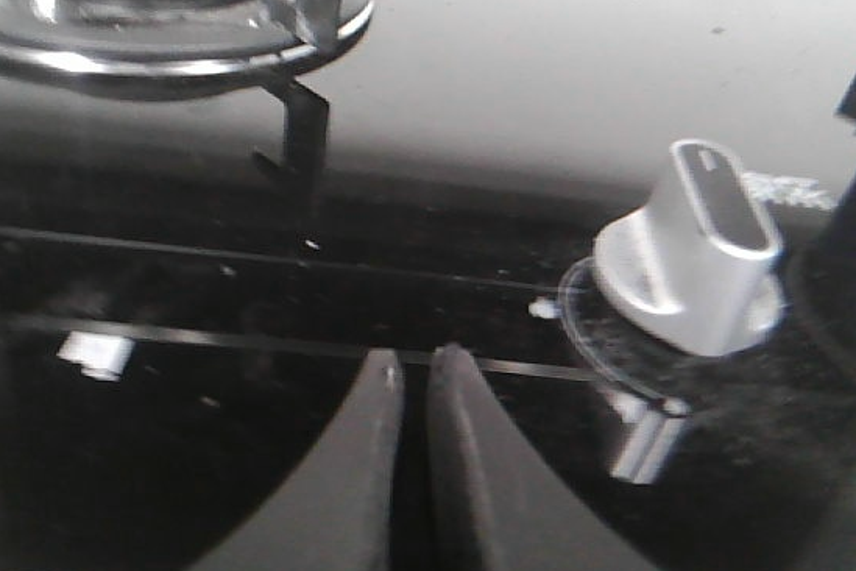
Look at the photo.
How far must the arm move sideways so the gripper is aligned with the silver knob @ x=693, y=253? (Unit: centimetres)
right 5.9 centimeters
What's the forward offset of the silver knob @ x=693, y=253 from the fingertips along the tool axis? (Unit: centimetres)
approx. 5.1 centimeters
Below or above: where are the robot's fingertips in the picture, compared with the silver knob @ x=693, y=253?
below
